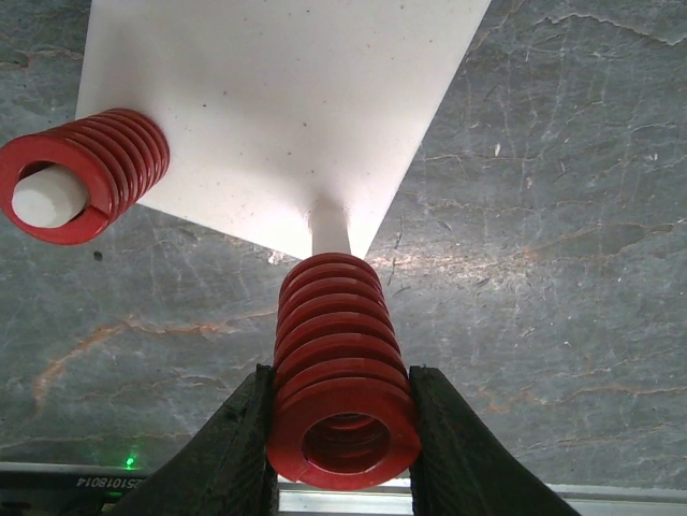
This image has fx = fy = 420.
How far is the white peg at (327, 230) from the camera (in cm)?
16.1
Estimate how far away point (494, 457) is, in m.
0.060
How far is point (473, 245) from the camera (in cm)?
20.0
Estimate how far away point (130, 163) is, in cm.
12.3
